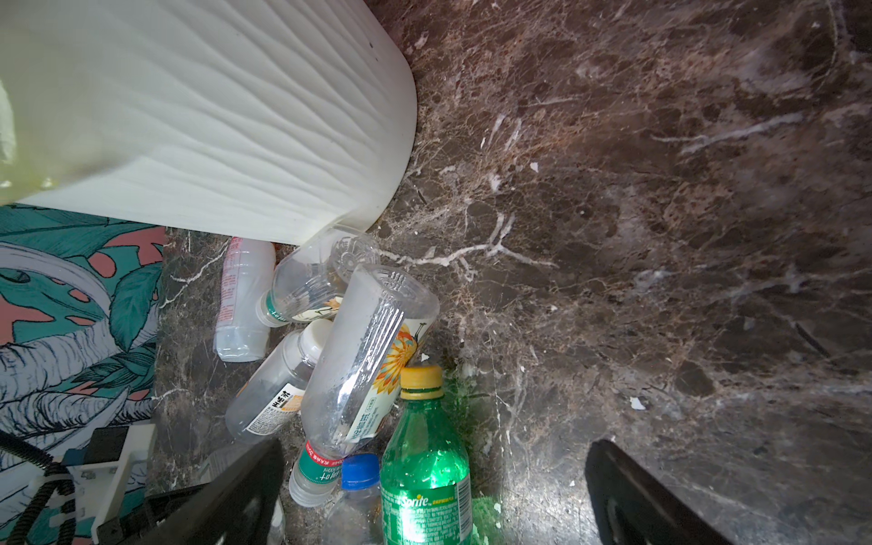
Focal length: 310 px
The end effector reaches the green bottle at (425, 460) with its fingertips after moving 0.5 cm to the left, 9.4 cm down and 6.4 cm forward.
